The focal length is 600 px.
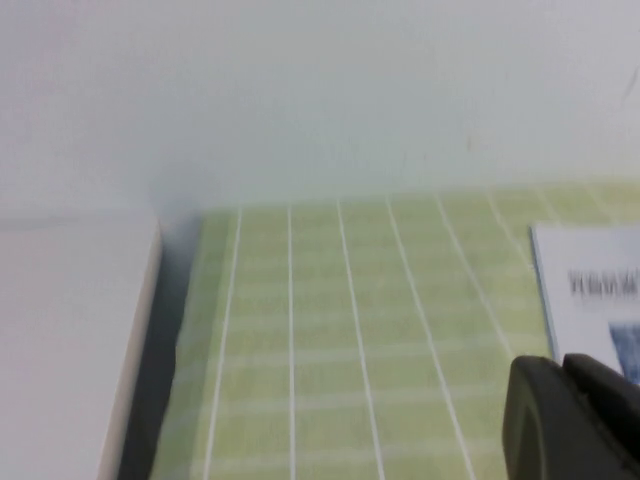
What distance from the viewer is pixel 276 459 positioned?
34.6cm

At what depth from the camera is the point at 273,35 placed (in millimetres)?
522

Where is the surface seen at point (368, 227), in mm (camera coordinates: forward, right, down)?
(569, 49, -19)

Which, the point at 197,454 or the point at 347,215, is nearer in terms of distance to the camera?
the point at 197,454

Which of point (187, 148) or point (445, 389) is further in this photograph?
point (187, 148)

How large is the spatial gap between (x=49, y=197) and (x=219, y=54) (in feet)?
0.72

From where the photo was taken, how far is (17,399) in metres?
0.41

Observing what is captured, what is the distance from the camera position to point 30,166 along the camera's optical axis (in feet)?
1.88

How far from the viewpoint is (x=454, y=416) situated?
36.7 cm

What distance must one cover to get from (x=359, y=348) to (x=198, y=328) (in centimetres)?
12.3

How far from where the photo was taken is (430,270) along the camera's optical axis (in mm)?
503

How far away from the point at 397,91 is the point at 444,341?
0.25 metres

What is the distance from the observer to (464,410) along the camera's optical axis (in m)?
0.37

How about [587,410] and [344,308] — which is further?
[344,308]

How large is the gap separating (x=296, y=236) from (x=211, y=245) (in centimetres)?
7.8

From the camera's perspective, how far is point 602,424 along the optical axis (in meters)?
0.09

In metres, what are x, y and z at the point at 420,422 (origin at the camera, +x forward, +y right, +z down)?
(0.365, 0.062, 0.105)

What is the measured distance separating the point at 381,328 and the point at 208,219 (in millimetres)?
236

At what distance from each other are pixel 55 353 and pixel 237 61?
0.28 meters

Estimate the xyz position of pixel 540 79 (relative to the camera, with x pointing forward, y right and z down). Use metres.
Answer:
(0.558, 0.205, -0.154)

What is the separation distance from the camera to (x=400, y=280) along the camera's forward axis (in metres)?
0.49

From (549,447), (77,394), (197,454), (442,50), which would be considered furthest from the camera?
(442,50)

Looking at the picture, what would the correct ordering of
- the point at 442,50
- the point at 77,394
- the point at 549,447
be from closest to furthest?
the point at 549,447
the point at 77,394
the point at 442,50
